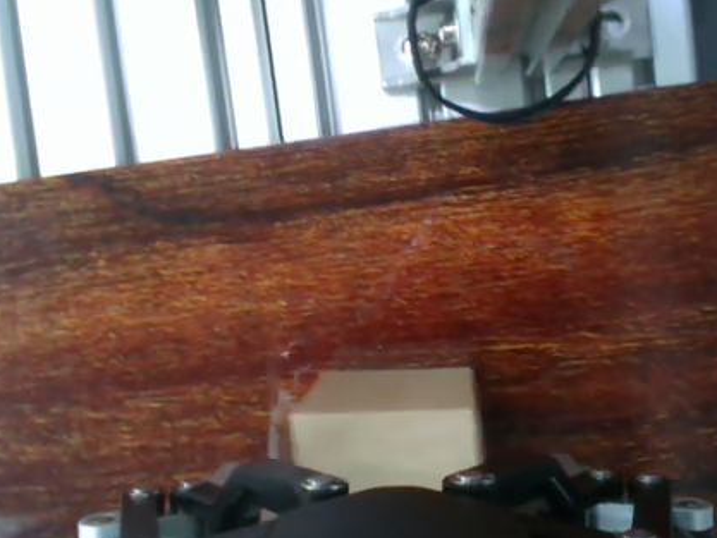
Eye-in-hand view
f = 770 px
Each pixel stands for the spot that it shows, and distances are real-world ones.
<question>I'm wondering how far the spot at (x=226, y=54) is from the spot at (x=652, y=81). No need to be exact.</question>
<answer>The segment joining the spot at (x=652, y=81) and the spot at (x=226, y=54) has a length of 6 inches.</answer>
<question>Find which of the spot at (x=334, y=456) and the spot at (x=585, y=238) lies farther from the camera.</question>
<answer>For the spot at (x=334, y=456) versus the spot at (x=585, y=238), the deeper object is the spot at (x=585, y=238).</answer>
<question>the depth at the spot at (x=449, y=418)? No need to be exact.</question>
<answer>From the viewpoint of this photo, the spot at (x=449, y=418) is 9 inches away.</answer>
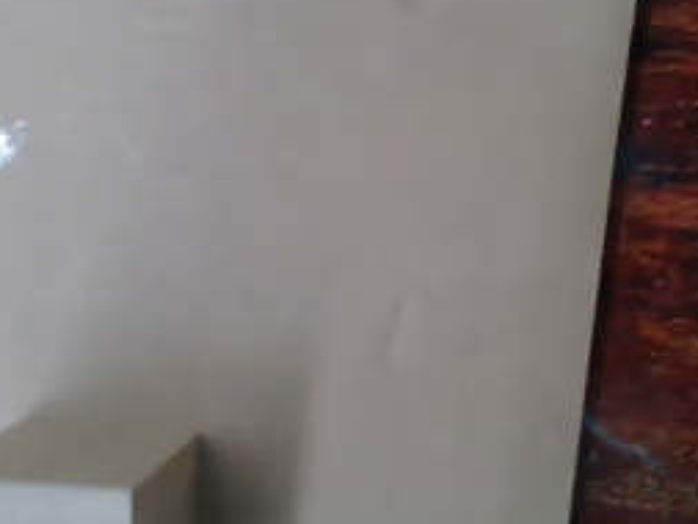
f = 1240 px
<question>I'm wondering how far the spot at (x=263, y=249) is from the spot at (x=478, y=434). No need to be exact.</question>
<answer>The segment joining the spot at (x=478, y=434) and the spot at (x=263, y=249) has a length of 3 inches.</answer>
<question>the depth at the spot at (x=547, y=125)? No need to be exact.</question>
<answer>From the viewpoint of this photo, the spot at (x=547, y=125) is 14 inches away.</answer>
